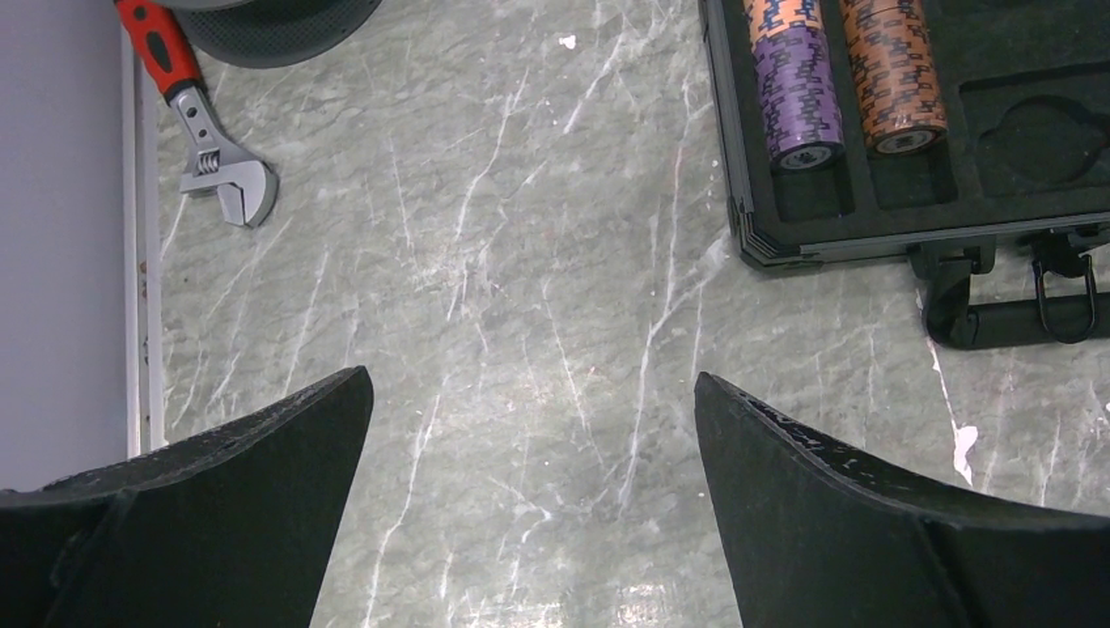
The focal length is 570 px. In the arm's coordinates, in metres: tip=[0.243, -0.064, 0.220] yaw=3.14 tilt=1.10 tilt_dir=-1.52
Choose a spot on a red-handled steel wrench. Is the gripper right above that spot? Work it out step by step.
Red-handled steel wrench: at (198, 118)
Where the gripper would land: (580, 414)
Error right in the picture ≈ -0.282 m
Error up in the picture ≈ 0.215 m
Picture right, in the arm's axes = (cos(yaw), sin(yaw)) = (cos(3.14), sin(3.14)) = (-1.000, 0.002)
Picture up, in the arm's axes = (-sin(yaw), cos(yaw)) = (-0.002, -1.000)
Move = error right × picture right + error up × picture up = -0.282 × (-1.000, 0.002) + 0.215 × (-0.002, -1.000) = (0.282, -0.216) m
Goal = tip + move = (0.243, -0.064) + (0.282, -0.216) = (0.525, -0.280) m
Distance to move = √(0.282² + (-0.216)²) = 0.355 m
Lined up (within 0.02 m)? 0.355 ≥ 0.02, so no
